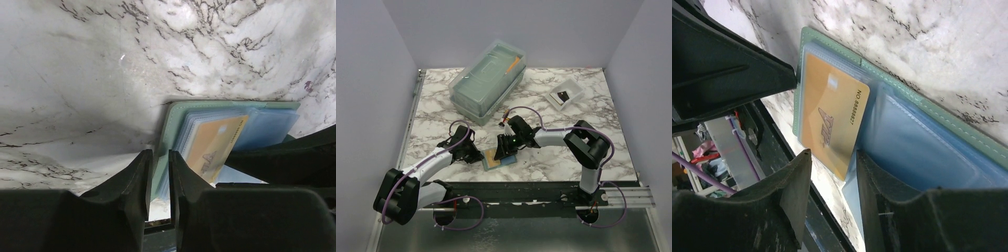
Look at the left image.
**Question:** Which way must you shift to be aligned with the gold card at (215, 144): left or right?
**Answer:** right

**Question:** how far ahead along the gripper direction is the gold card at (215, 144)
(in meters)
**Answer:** 0.018

